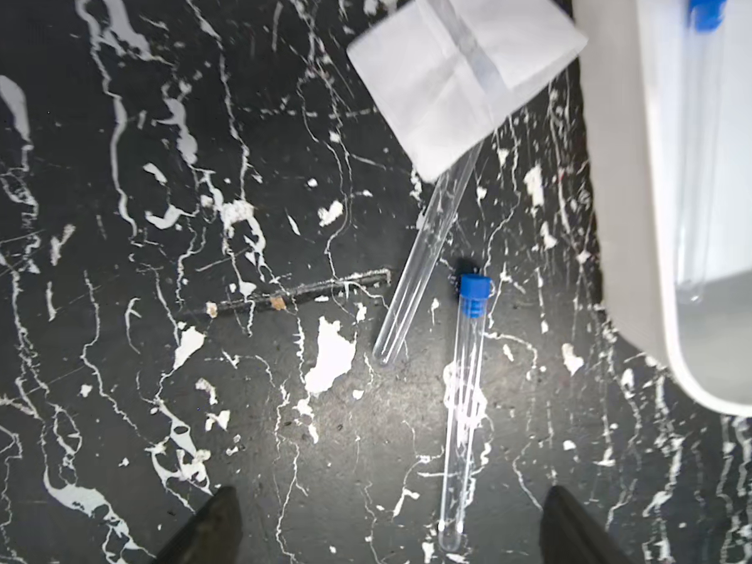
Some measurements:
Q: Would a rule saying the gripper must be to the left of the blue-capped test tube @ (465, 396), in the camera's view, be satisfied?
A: yes
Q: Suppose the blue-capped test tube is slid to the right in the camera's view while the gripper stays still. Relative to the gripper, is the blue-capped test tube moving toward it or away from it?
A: away from it
